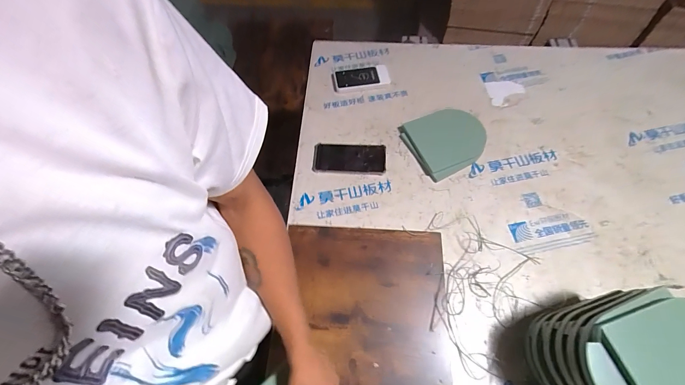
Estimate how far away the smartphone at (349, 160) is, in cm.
72.7
